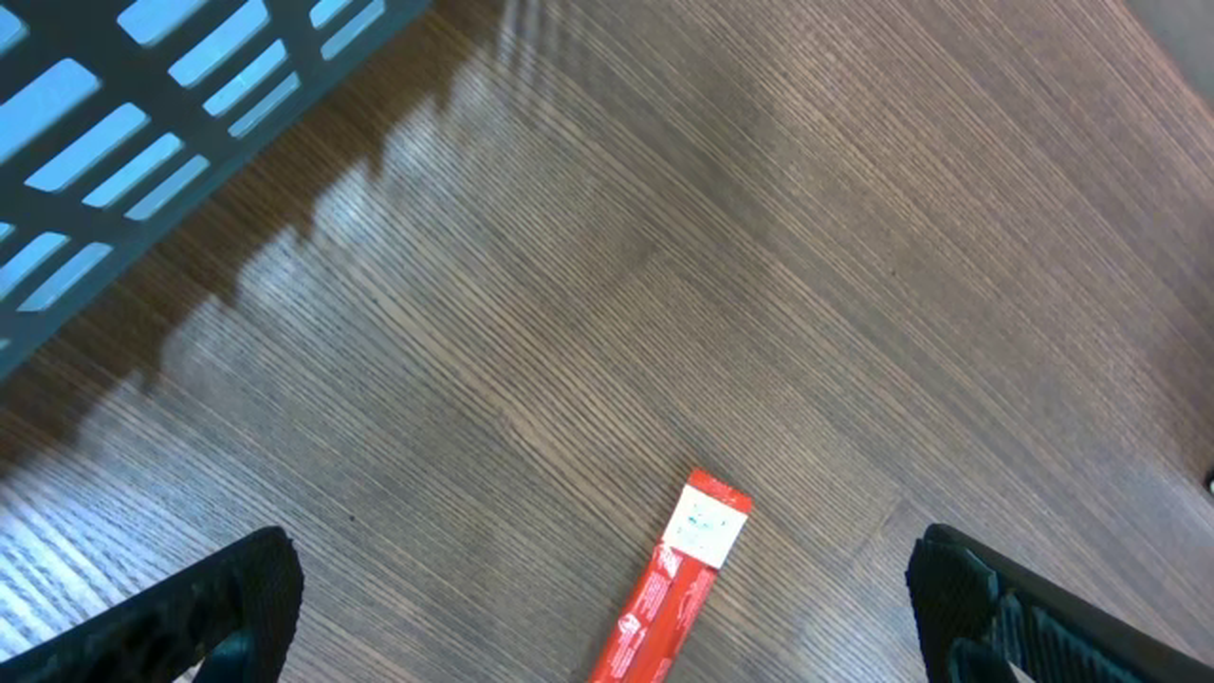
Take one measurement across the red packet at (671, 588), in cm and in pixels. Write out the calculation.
Physical size: about 2.7 cm
Edge pixels: (644, 575), (700, 603)
Apparent size = sqrt((700 - 644)^2 + (603 - 575)^2) = 63 px
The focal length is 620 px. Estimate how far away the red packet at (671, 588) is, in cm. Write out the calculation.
Depth = focal length * physical size / apparent size = 620 * 2.7 / 63 = 26.6 cm
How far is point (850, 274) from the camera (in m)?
0.28
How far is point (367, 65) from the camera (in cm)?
24.0
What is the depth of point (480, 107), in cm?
24.9
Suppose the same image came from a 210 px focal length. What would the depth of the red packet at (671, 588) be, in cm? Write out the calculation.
Depth = focal length * physical size / apparent size = 210 * 2.7 / 63 = 9.0 cm
